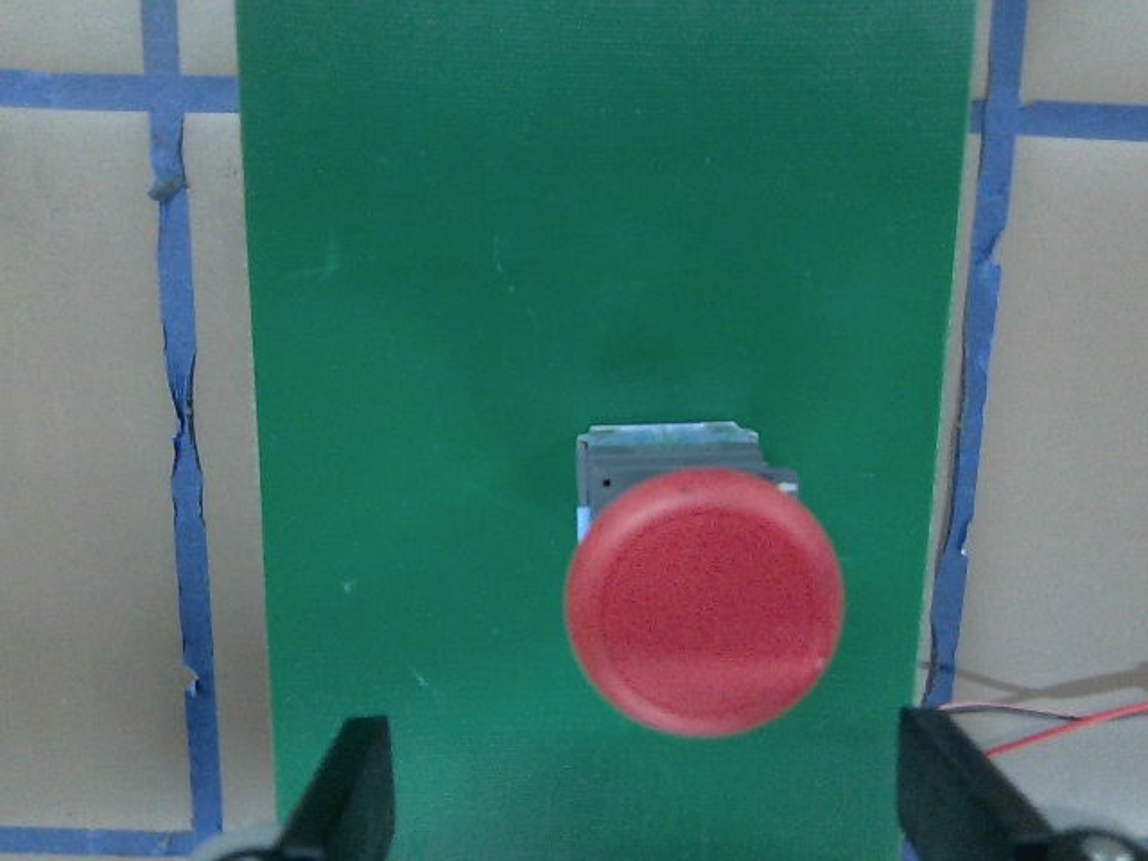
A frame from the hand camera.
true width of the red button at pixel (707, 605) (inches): 2
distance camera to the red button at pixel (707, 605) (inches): 5
